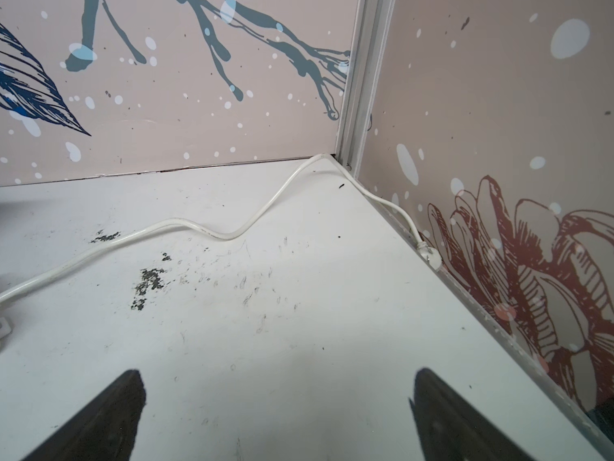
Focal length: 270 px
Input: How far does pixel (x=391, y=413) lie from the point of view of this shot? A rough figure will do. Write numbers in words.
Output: Nineteen centimetres
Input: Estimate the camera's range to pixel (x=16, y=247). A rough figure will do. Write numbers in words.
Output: Twenty-six centimetres
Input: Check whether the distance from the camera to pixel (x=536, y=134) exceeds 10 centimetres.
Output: Yep
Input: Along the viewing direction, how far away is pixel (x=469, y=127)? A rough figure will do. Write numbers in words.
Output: Thirty-one centimetres
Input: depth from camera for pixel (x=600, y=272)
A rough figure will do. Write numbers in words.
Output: Twenty-three centimetres
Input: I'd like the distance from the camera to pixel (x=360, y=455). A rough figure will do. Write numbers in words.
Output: Seventeen centimetres
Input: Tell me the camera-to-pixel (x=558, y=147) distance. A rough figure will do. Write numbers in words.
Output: Twenty-four centimetres
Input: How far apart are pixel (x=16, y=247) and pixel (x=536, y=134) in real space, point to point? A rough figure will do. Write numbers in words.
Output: Fifty-one centimetres
